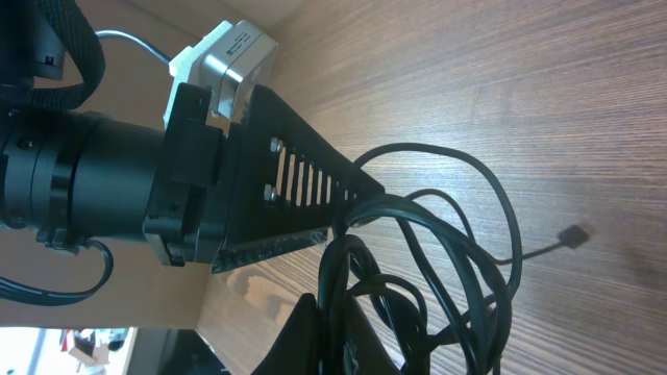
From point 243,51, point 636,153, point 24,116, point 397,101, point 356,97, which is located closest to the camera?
point 24,116

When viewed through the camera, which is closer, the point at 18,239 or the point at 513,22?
the point at 513,22

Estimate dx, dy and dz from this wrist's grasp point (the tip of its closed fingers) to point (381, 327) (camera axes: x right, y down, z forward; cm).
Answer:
(6.2, 13.3, 30.7)

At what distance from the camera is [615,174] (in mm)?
266

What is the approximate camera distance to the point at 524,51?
0.344 m

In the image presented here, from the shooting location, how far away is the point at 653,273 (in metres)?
0.238

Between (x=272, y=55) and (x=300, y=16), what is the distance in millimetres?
639

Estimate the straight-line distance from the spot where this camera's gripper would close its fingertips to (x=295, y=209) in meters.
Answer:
0.052

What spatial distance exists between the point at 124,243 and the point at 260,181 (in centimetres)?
72.5

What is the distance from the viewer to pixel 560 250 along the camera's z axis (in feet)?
0.928

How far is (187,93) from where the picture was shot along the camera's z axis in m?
0.134

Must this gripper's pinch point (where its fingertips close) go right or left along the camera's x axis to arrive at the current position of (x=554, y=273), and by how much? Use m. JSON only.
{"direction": "right", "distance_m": 0.190}

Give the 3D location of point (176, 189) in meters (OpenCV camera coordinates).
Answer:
(-0.056, 0.001, 0.123)

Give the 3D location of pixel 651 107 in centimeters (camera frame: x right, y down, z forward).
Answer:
(24.8, -6.1, 25.8)

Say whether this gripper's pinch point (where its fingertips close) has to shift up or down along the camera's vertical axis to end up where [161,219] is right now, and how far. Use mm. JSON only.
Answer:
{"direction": "up", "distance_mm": 23}

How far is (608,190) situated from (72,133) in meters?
0.353

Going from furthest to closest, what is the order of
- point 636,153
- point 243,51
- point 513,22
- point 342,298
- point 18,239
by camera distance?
point 18,239 → point 513,22 → point 636,153 → point 243,51 → point 342,298

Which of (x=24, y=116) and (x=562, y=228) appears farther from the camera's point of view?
(x=562, y=228)

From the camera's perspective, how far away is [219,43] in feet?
0.589

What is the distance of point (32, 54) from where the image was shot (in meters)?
0.135

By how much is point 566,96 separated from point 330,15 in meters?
0.483

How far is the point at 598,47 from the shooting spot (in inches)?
11.59

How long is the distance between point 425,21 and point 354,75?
13.8cm

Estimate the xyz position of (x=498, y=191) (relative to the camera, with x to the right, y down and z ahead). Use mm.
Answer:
(167, 4, 333)

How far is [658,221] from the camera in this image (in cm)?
24.2

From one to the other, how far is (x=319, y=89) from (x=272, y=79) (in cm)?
21.5

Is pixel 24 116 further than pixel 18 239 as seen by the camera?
No
